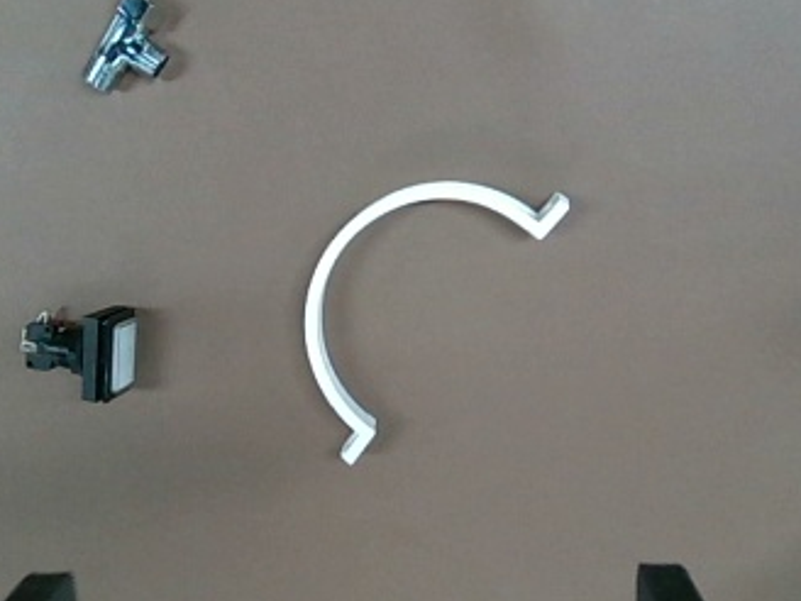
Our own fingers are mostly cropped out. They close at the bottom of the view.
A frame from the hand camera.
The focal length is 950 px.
the white curved strip lateral side relative to the gripper ... right
